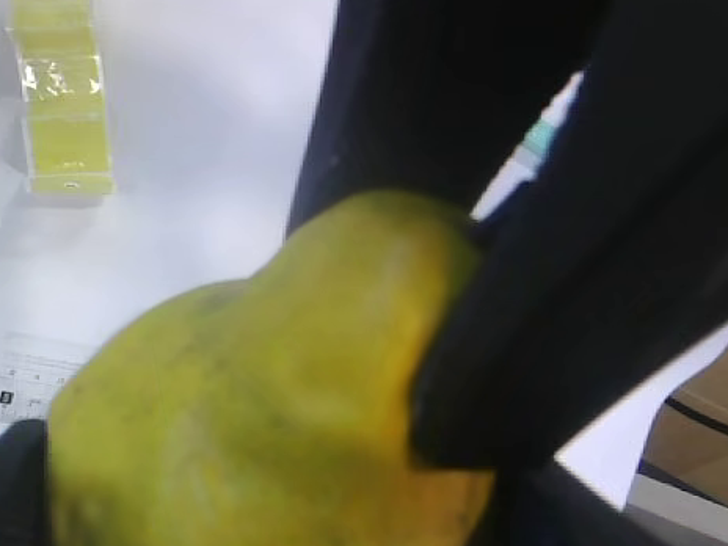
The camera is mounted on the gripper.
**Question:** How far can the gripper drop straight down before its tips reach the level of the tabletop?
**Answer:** 22 centimetres

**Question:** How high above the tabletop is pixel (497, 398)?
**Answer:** 26 centimetres

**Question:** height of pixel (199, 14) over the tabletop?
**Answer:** 0 centimetres

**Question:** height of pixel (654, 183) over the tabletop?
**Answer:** 29 centimetres

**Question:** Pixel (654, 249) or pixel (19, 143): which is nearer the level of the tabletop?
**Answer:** pixel (19, 143)

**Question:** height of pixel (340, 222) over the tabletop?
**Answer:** 25 centimetres

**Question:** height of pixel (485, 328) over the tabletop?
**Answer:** 27 centimetres

